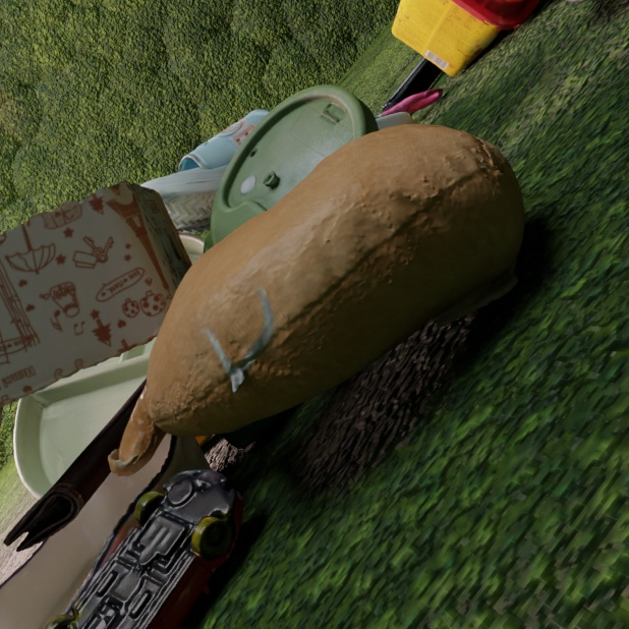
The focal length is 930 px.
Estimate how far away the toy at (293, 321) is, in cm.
38.5
